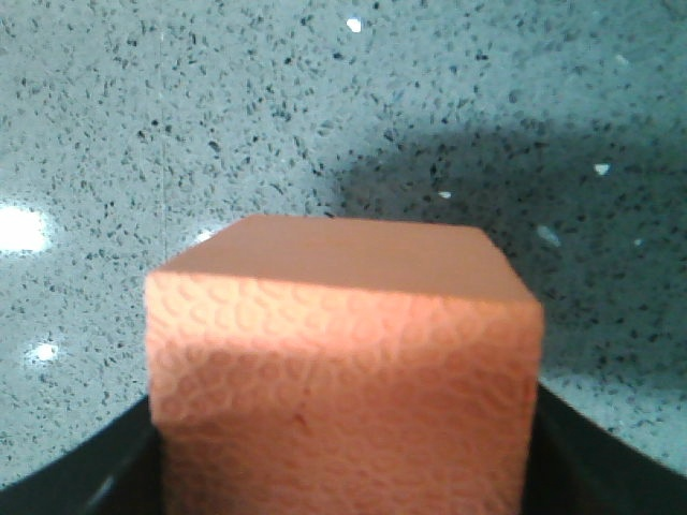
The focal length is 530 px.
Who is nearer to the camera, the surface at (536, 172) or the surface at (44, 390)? the surface at (536, 172)
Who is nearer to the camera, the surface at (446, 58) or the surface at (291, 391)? the surface at (291, 391)
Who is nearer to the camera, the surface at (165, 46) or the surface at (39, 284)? the surface at (165, 46)
